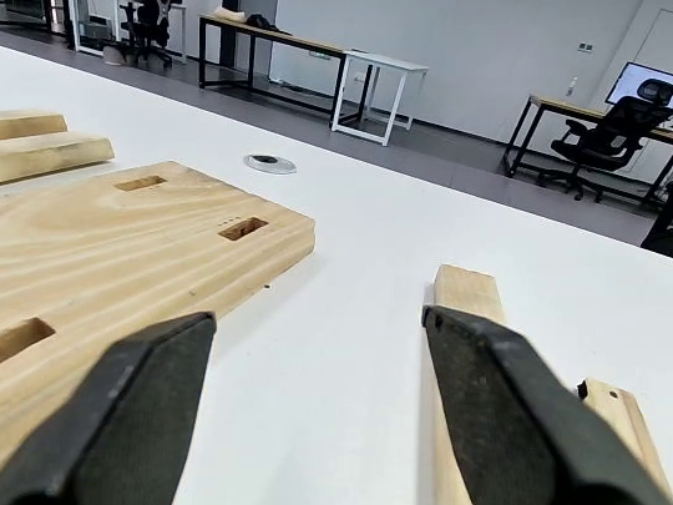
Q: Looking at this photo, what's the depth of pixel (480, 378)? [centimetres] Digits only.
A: 7.0
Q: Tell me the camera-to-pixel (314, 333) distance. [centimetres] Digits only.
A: 22.0
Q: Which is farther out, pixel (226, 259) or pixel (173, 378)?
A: pixel (226, 259)
